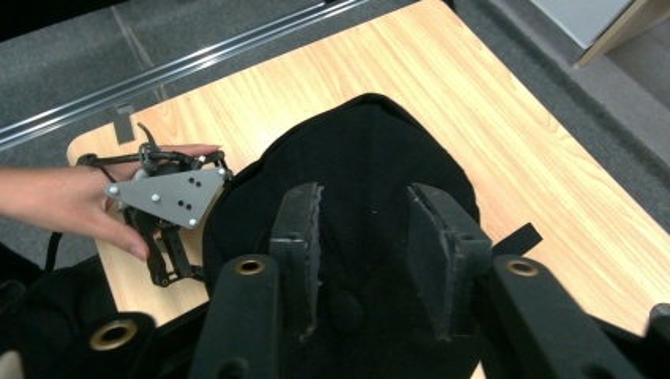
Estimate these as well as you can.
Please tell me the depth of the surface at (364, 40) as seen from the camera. approximately 526 millimetres
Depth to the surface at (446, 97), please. approximately 488 millimetres
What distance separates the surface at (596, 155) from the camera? approximately 1164 millimetres
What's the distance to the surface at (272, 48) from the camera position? approximately 1312 millimetres
